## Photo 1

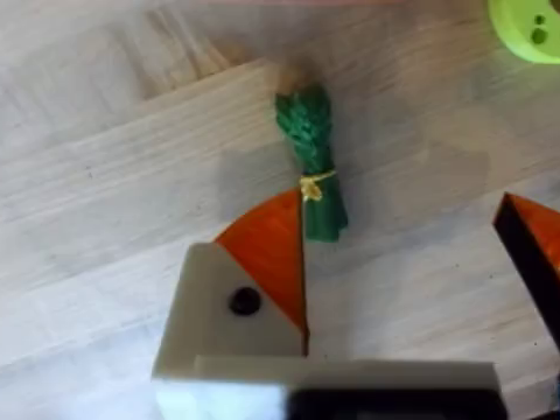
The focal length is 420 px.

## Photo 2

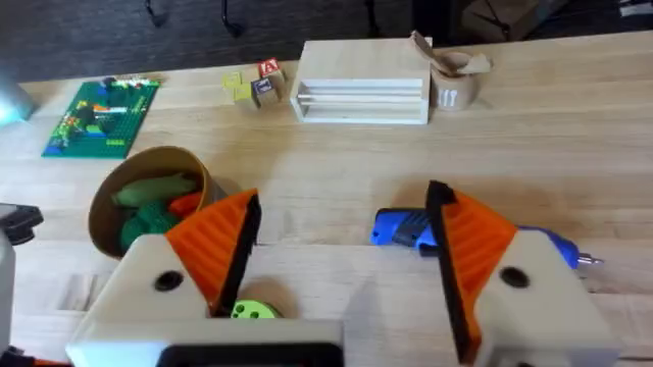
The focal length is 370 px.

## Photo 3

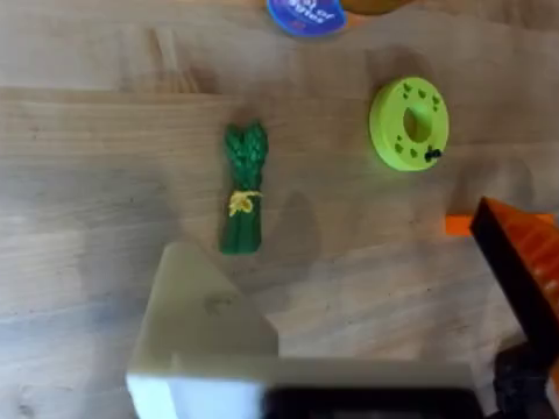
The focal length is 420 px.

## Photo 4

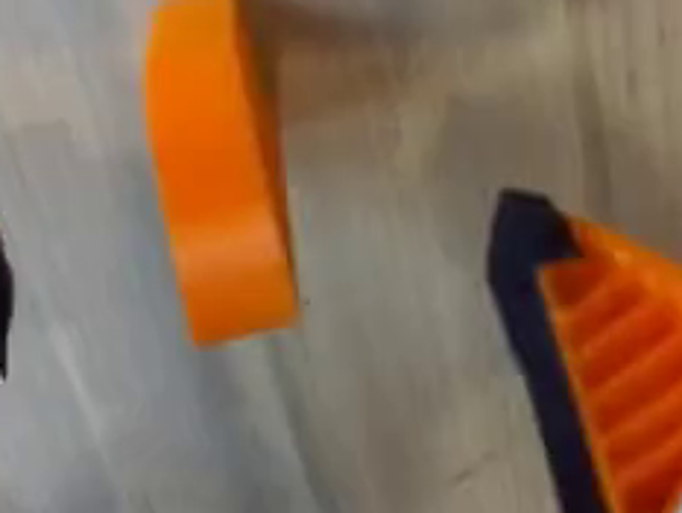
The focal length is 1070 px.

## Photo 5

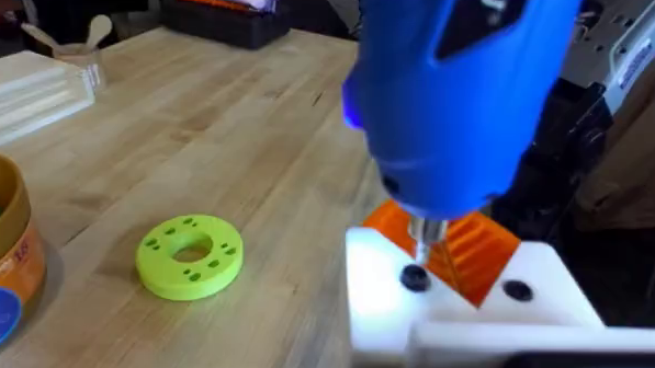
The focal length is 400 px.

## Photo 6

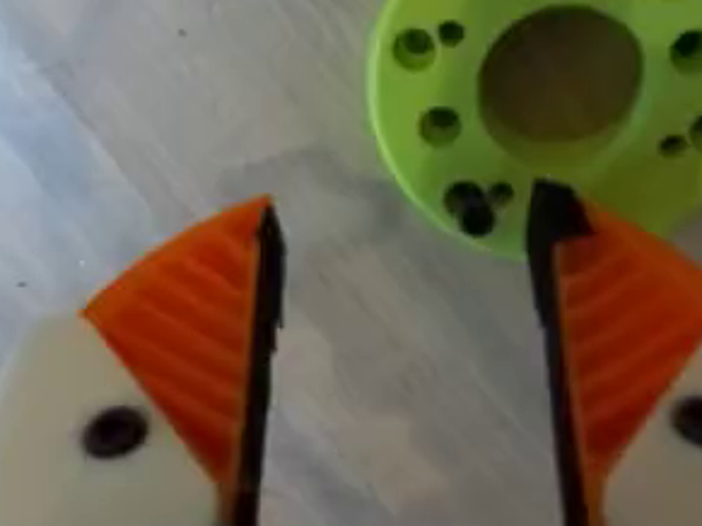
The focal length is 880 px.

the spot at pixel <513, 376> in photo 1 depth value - 32.8 centimeters
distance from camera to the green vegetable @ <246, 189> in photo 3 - 31.6 centimeters
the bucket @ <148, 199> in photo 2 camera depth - 44.2 centimeters
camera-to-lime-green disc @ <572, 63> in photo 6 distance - 21.0 centimeters
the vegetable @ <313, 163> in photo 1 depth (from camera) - 25.7 centimeters
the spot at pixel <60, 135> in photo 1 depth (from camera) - 27.4 centimeters
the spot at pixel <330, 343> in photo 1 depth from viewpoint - 31.3 centimeters
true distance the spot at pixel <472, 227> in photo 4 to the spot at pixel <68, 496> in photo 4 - 14.0 centimeters
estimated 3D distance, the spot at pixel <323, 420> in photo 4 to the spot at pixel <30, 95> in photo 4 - 12.3 centimeters
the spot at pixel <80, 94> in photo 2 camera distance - 61.9 centimeters
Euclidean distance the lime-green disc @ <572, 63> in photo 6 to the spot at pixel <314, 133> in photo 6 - 6.8 centimeters
